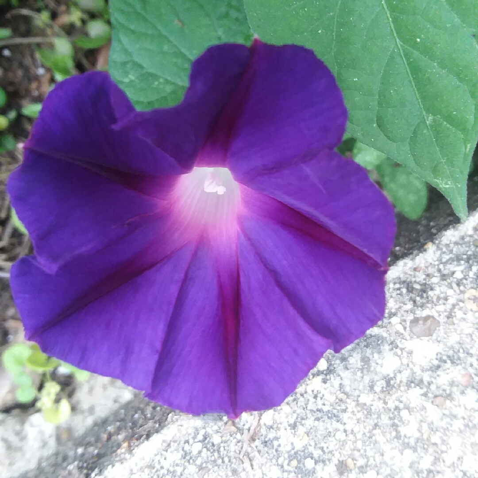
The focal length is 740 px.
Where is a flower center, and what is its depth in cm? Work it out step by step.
Pixel: (207, 199)
Edge pixels: (179, 179), (235, 222)
Apparent size = sqrt((235 - 179)^2 + (222 - 179)^2) = 71 px
True size ≈ 1.4 cm
Depth = focal length * true size / apparent size = 740 * 1.4 / 71 = 14.6 cm
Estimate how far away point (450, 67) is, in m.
0.13
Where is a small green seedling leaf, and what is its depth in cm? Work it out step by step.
Pixel: (403, 188)
Edge pixels: (382, 161), (422, 213)
Apparent size = sqrt((422 - 382)^2 + (213 - 161)^2) = 66 px
True size ≈ 1.6 cm
Depth = focal length * true size / apparent size = 740 * 1.6 / 66 = 17.9 cm
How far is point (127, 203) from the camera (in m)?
0.13
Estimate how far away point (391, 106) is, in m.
0.13
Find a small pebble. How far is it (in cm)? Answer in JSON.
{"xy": [423, 326], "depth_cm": 19.6}
